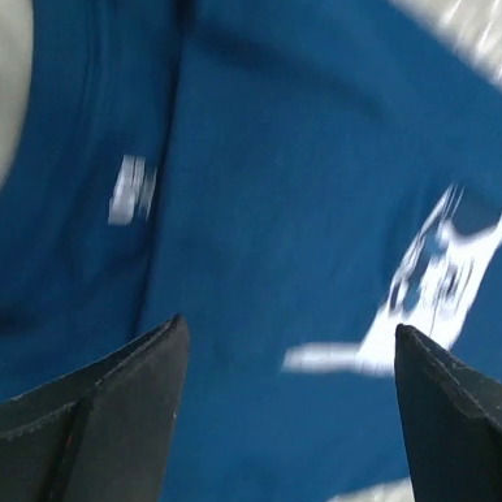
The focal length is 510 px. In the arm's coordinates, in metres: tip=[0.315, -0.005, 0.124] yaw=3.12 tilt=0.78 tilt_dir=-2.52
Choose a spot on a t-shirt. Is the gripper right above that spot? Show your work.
T-shirt: pixel (258, 158)
Going straight down, the gripper lands at: (148, 227)
Offset right in the picture ≈ 0.058 m
Offset up in the picture ≈ 0.023 m
Picture right, in the arm's axes = (cos(yaw), sin(yaw)) = (cos(3.12), sin(3.12)) = (-1.000, 0.022)
Picture up, in the arm's axes = (-sin(yaw), cos(yaw)) = (-0.022, -1.000)
Move = offset right * picture right + offset up * picture up = 0.058 * (-1.000, 0.022) + 0.023 * (-0.022, -1.000) = (-0.059, -0.022) m
Goal = tip + move = (0.315, -0.005) + (-0.059, -0.022) = (0.256, -0.027) m
Length of the move = sqrt((-0.059)^2 + (-0.022)^2) = 0.063 m
Lined up (within 0.02 m)? 0.063 >= 0.02, so no
